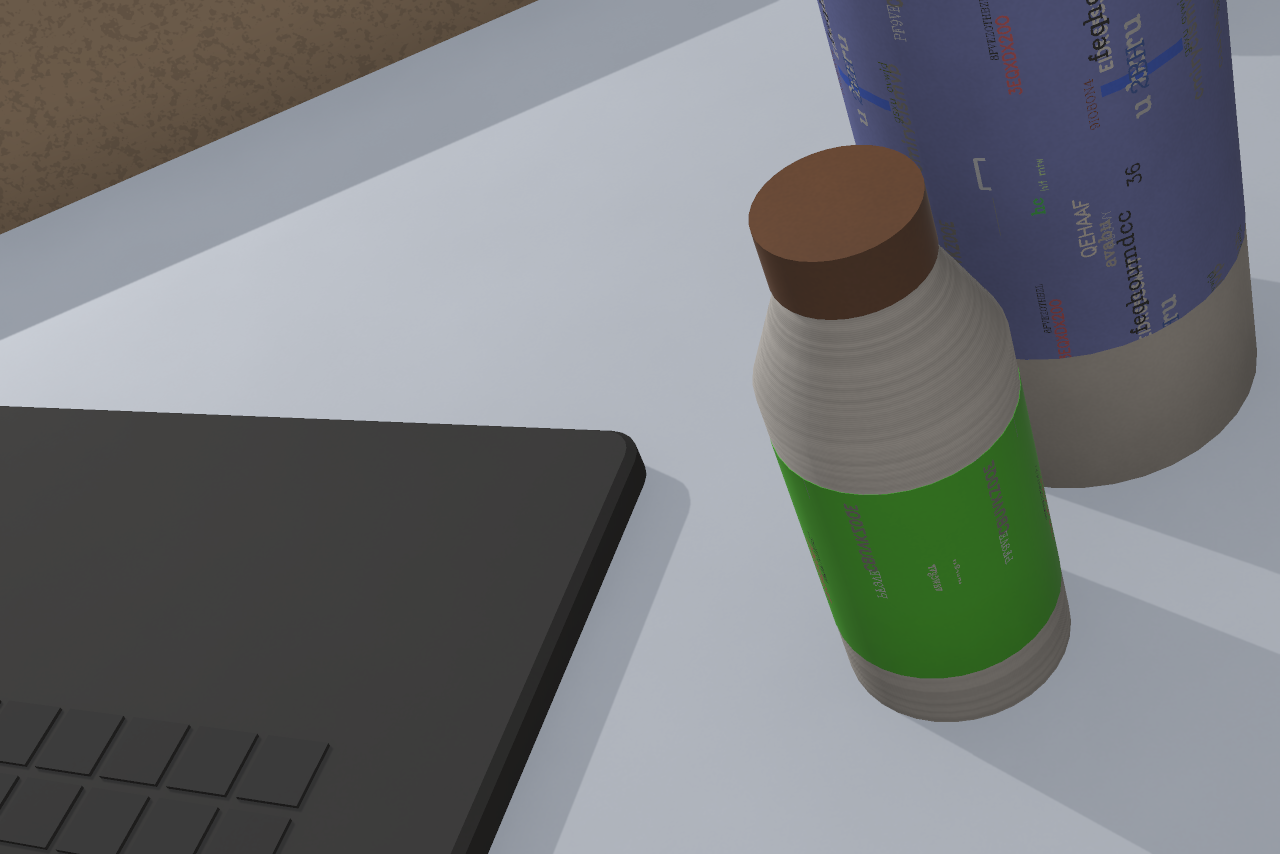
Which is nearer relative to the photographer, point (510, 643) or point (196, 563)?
point (510, 643)

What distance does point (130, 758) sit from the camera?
40.7cm

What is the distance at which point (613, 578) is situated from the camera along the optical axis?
1.378 ft

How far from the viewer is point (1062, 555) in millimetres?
386

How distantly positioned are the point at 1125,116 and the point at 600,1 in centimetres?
30.4

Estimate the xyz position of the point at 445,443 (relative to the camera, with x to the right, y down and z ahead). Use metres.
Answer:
(-0.049, 0.004, 0.452)

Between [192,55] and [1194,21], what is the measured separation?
36.6 centimetres

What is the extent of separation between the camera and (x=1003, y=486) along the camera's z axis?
0.326 metres

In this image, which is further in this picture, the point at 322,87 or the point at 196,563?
the point at 322,87

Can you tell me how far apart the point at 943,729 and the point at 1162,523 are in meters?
0.067

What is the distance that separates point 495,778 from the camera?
37.6 cm

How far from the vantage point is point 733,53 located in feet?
1.833

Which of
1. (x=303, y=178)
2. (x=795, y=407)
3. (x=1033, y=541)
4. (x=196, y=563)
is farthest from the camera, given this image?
(x=303, y=178)

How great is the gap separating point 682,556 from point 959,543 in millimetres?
103

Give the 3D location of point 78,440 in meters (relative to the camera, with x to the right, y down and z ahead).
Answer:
(-0.155, 0.004, 0.499)

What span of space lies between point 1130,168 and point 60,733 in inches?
10.55

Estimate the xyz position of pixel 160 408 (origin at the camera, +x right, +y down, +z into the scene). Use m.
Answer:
(-0.137, -0.005, 0.518)

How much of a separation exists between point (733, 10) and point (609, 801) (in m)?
0.292

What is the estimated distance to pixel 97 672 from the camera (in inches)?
17.00

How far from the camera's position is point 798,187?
30.8cm

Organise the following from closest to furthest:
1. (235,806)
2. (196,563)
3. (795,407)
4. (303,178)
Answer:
(795,407), (235,806), (196,563), (303,178)

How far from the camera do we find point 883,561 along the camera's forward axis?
1.089ft

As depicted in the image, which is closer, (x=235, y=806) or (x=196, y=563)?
(x=235, y=806)
